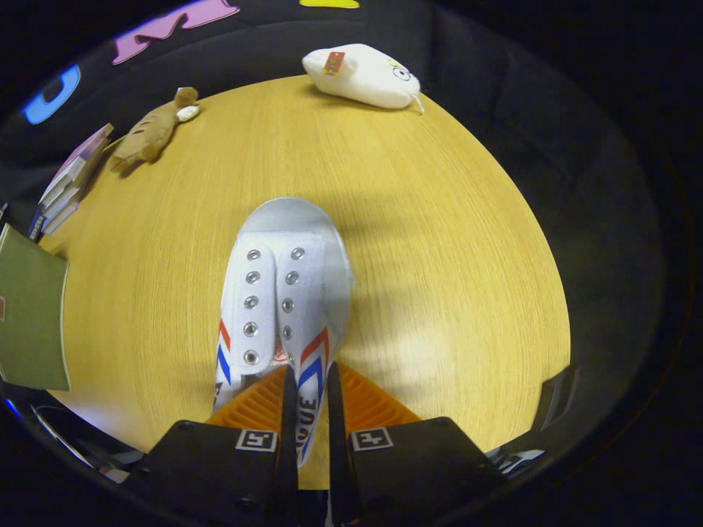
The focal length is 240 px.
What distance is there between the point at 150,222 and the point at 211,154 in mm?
135

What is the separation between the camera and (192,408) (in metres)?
0.131

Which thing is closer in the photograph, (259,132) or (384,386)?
(384,386)

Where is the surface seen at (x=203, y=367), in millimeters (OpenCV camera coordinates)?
(-114, 95, 148)

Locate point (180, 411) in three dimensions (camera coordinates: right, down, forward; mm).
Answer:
(-141, 148, 128)

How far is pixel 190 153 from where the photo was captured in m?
0.265

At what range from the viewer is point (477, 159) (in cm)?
24.1

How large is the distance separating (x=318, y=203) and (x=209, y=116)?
38.1 centimetres

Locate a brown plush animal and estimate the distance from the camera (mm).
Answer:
[151,132], 239 mm

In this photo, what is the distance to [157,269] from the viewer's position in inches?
7.25

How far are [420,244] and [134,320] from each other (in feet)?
0.934

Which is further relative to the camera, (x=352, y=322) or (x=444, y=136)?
(x=444, y=136)

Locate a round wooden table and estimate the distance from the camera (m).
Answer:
(426, 241), 0.192 m

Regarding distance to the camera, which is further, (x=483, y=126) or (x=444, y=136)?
(x=483, y=126)

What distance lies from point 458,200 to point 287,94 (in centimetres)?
38.4

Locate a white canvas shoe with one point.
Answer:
(278, 293)

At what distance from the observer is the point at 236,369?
118 mm

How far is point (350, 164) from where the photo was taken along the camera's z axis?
0.232 metres

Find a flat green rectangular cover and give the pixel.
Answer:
(28, 315)

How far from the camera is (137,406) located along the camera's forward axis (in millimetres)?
121

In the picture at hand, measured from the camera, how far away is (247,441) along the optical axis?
0.180 ft
